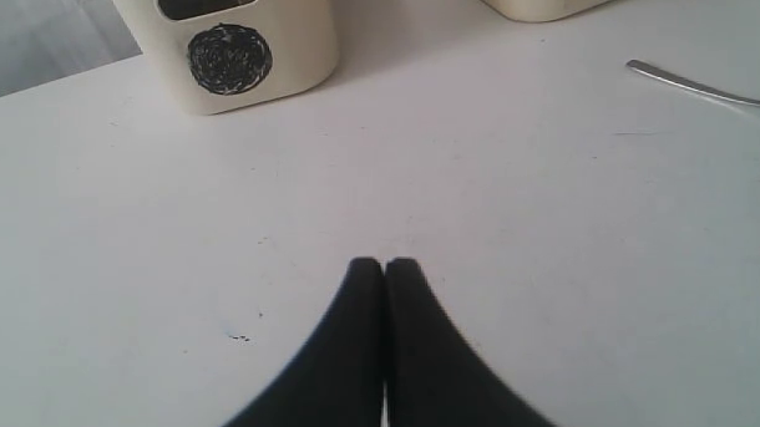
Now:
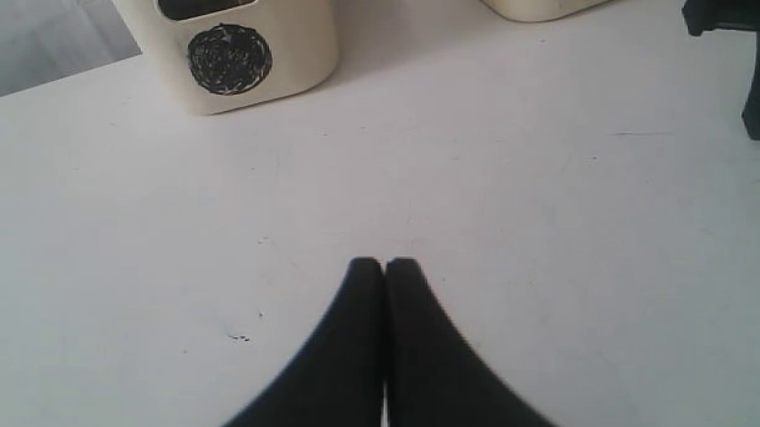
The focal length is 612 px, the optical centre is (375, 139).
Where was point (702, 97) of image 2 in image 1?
[705, 97]
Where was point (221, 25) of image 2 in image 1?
[221, 25]
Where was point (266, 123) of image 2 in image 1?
[266, 123]
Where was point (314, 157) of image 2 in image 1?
[315, 157]
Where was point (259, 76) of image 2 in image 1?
[259, 76]
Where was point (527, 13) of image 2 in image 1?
[529, 12]
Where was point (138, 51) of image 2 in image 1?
[139, 51]
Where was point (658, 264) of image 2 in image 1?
[661, 265]
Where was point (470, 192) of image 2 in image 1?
[471, 192]
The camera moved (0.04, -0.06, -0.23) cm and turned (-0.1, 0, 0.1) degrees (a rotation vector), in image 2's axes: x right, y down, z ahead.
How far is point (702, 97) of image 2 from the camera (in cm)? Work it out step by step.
Same point in image 1: (705, 97)
Lens distortion: small
Without the rotation = (705, 97) rotated by (0.1, 0, -0.1) degrees = (705, 95)
Disparity in x = 705 - 702 = 3 px, too small to triangulate
Depth ≈ 39.9 cm
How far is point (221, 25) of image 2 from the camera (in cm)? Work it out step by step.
Same point in image 1: (221, 25)
Lens distortion: small
Without the rotation = (221, 25) rotated by (0.1, 0, -0.1) degrees = (221, 24)
Disparity in y = 24 - 25 = -1 px, too small to triangulate
Depth ≈ 47.1 cm
